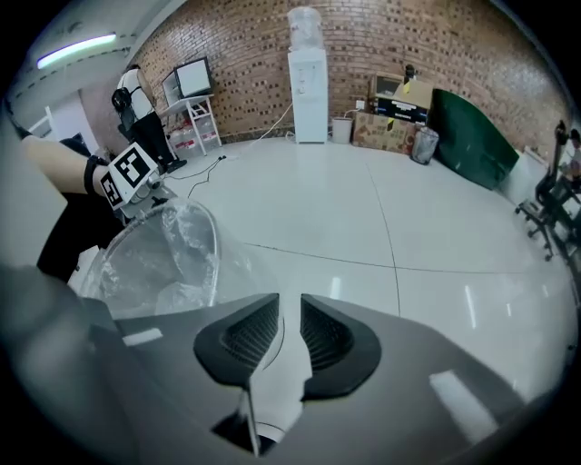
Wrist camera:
The scene depth at the spot at column 296, row 347 is 26 centimeters.
The photo places the spot at column 265, row 262 at a depth of 43 centimeters.
The spot at column 181, row 124 has a depth from the camera of 153 centimeters.
